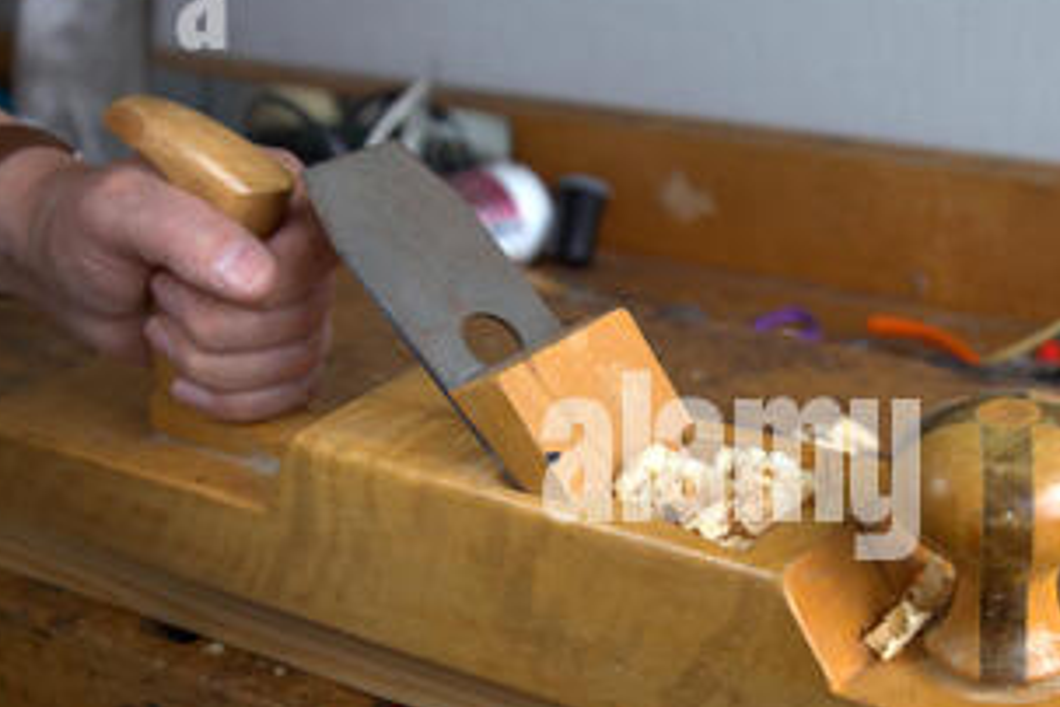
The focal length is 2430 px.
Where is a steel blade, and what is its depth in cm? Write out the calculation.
Position in the image: (425, 257)
Edge pixels: (334, 162), (523, 351)
Size in the image = sqrt((523 - 334)**2 + (351 - 162)**2) = 267 px
Real size ~ 9.2 cm
Distance = focal length * real size / size in the image = 2430 * 9.2 / 267 = 83.7 cm
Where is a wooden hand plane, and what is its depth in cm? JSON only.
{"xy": [694, 624], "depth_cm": 78.6}
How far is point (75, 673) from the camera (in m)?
0.96
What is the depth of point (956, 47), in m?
1.35
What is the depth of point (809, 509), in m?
0.80
